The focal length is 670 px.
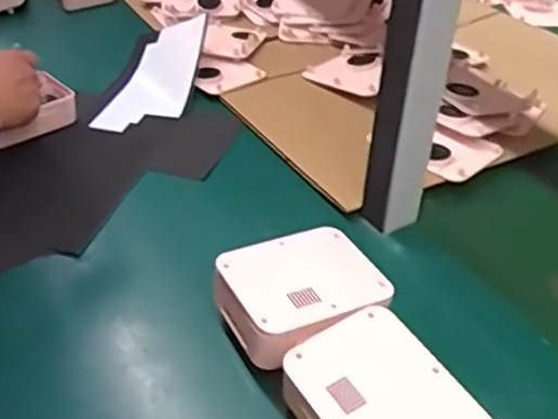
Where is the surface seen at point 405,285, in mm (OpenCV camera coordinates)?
(113, 69, 636)

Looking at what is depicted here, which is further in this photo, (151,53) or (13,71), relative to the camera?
(151,53)

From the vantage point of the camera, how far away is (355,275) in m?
0.580

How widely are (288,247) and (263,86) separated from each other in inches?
14.59

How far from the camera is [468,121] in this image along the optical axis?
0.806 meters

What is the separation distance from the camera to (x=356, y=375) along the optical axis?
49.4cm

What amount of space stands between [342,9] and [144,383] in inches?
26.26

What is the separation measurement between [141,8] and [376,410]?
88.3cm

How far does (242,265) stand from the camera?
0.574 m

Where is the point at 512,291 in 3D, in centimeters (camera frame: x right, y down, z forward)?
(21.1, 7.4, 65.5)

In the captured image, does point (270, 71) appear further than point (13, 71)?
Yes

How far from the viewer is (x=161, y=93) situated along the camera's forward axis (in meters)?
0.886

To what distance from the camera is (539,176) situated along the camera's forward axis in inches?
33.45

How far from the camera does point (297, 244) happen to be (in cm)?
60.4

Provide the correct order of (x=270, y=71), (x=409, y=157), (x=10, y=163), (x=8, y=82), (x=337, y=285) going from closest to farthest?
(x=337, y=285) < (x=409, y=157) < (x=8, y=82) < (x=10, y=163) < (x=270, y=71)

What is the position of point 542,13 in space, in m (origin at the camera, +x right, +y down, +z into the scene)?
(0.399, -0.302, 1.097)

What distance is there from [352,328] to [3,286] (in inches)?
14.18

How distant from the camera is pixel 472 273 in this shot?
664 millimetres

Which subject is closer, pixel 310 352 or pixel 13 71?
pixel 310 352

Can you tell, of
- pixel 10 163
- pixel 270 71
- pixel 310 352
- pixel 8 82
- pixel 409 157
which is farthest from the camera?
pixel 270 71

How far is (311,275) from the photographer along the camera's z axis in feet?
1.887

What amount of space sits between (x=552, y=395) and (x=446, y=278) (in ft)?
0.440

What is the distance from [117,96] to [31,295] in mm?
357
